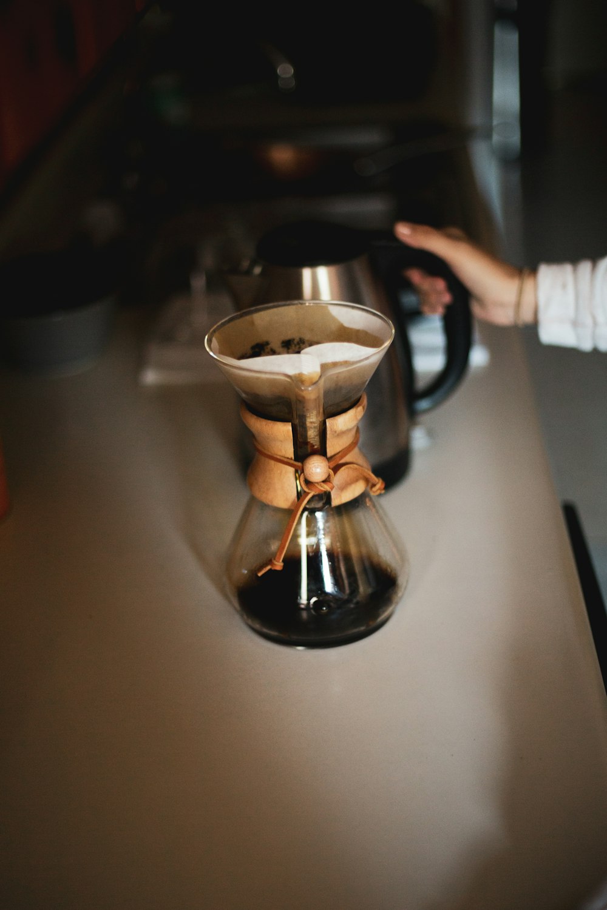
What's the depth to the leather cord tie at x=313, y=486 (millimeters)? 779 millimeters
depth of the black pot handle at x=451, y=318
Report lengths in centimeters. 98.4 centimeters
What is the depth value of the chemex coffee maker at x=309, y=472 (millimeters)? 774 millimeters
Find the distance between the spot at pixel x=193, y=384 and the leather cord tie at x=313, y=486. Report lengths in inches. 16.1 inches
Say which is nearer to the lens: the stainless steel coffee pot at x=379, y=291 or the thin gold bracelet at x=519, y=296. the stainless steel coffee pot
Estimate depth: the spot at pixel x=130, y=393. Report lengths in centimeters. 115.3 centimeters
